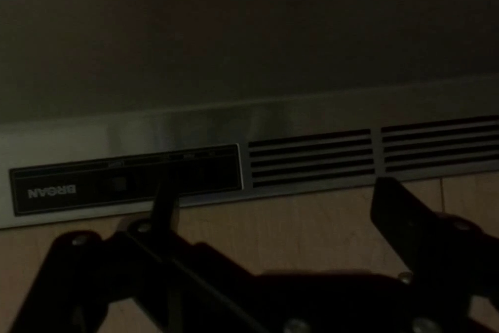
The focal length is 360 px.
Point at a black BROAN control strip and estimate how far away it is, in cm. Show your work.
Position in the image: (67, 186)
Opposite edges: (12, 192), (238, 167)
Size in the image = √((238 − 12)² + (192 − 167)²) = 227 px
Real size ≈ 14.3 cm
Distance from the camera = focal length × real size ÷ size in the image = 360 × 14.3 ÷ 227 = 22.7 cm
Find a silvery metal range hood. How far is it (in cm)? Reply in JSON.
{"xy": [348, 75], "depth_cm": 21.8}
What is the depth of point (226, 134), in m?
0.231
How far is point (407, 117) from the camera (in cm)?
23.7
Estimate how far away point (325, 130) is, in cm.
23.4
